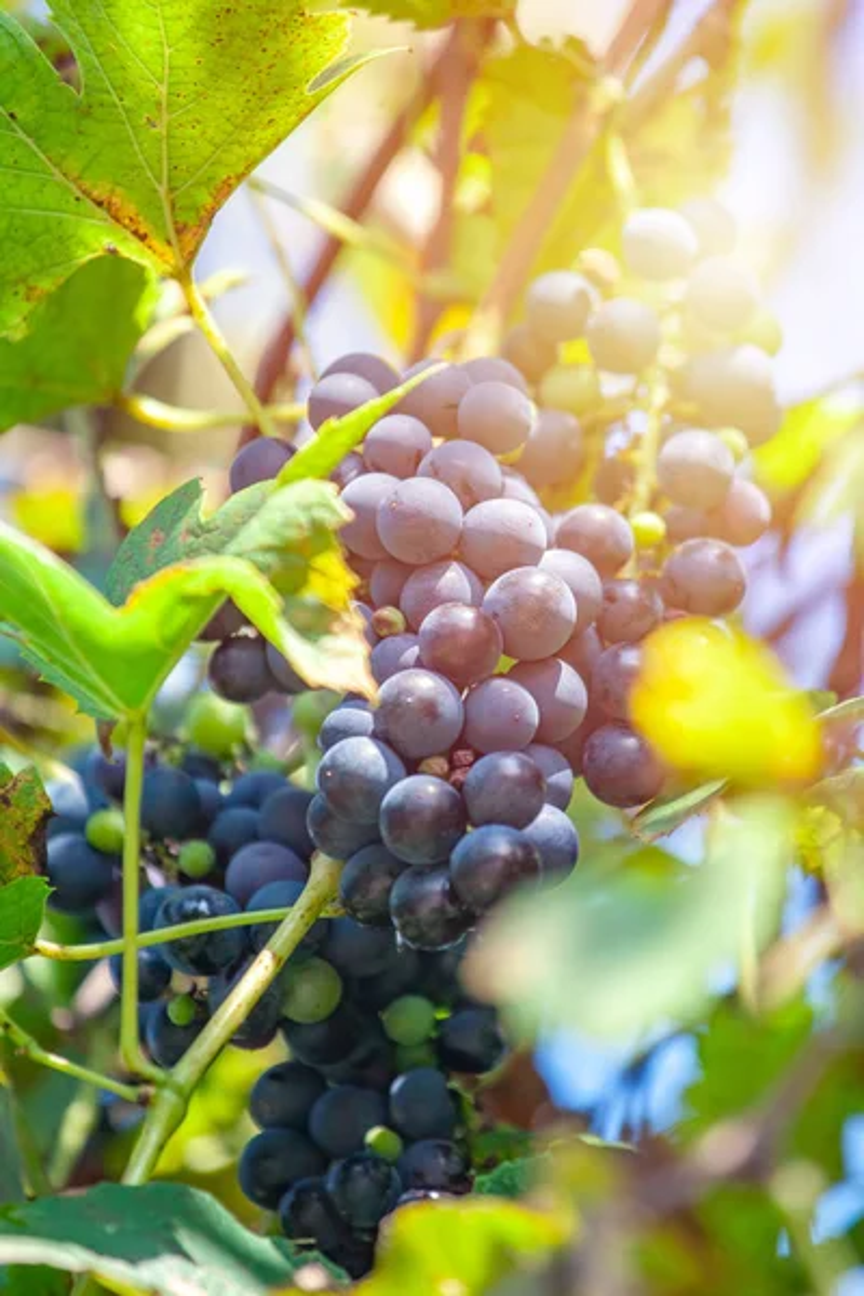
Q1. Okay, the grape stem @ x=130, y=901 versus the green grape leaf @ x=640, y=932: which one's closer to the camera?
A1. green grape leaf

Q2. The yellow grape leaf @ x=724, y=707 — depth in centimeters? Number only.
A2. 38.2

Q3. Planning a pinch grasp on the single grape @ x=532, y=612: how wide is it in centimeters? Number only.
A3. 1.6

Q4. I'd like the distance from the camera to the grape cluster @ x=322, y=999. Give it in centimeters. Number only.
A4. 50.4

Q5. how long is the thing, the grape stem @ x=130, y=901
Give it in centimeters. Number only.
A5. 7.2

